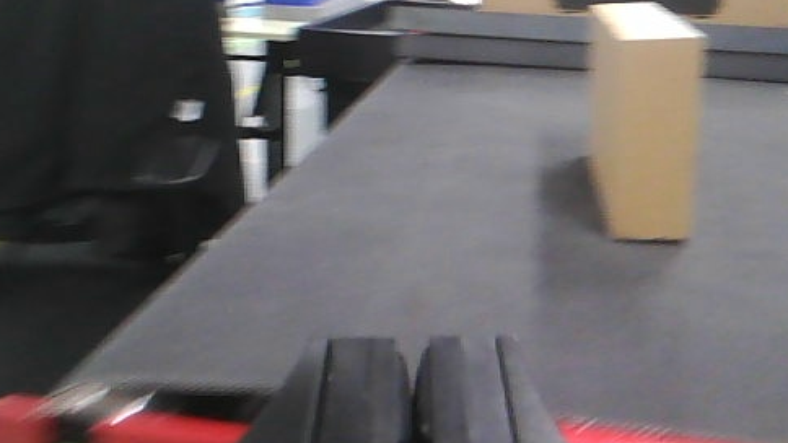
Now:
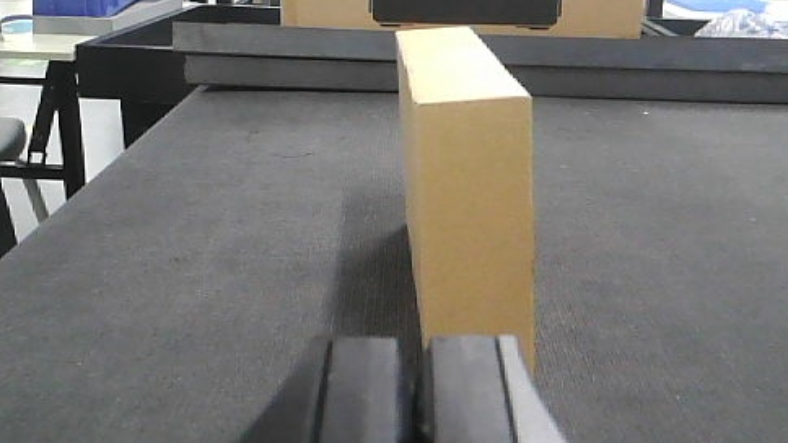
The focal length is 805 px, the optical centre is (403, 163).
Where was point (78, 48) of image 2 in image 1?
[300, 30]
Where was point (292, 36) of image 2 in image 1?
[489, 19]
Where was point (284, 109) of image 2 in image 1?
[479, 78]
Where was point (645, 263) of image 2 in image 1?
[785, 189]
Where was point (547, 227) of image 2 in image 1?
[706, 164]
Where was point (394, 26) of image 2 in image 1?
[575, 12]
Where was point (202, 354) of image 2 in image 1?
[462, 211]
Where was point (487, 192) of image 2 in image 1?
[671, 104]
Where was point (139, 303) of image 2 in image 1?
[411, 184]
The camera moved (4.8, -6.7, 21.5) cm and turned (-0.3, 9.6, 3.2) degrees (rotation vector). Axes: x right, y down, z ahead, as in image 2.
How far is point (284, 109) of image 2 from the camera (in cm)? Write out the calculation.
In image 1: (479, 78)
Lens distortion: small
Corrected for the turn = (479, 78) rotated by (0.3, -9.6, -3.2) degrees = (339, 74)
Parallax in x = 339 - 284 = 55 px
Pixels from centre = 339 - 403 = -64 px
Depth = (focal length · move right - pixels from centre · move ahead) / parallax = (805 · 4.8 - (-64) · 21.5) / 55 = (3864 - (-1376)) / 55 = 5240 / 55 = 95.3 cm
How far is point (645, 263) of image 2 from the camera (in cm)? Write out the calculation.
In image 1: (785, 189)
Lens distortion: small
Corrected for the turn = (785, 189) rotated by (0.3, -9.6, -3.2) degrees = (631, 167)
Parallax in y = 167 - 263 = -96 px
Pixels from centre = 167 - 163 = 4 px
Depth = (focal length · move down - pixels from centre · move ahead) / parallax = (805 · (-6.7) - 4 · 21.5) / (-96) = (-5393.5 - 86) / (-96) = -5479.5 / (-96) = 57.1 cm
